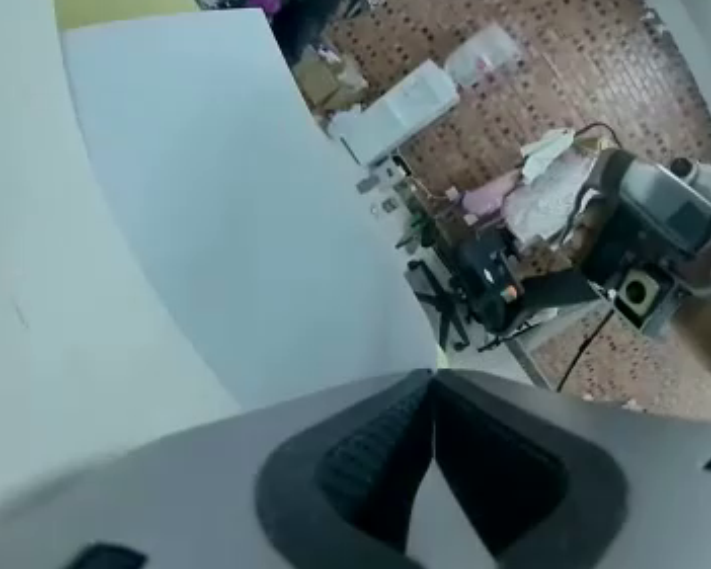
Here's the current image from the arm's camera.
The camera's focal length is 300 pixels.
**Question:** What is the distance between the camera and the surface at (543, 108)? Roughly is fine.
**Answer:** That's 1.63 meters.

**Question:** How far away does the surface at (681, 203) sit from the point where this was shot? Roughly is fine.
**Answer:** The camera is 0.12 meters from the surface at (681, 203).

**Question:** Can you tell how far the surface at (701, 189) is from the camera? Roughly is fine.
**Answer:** Looks like 0.13 meters.

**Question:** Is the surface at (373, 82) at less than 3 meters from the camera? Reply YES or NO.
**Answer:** YES

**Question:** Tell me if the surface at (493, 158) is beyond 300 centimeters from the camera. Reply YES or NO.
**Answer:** NO

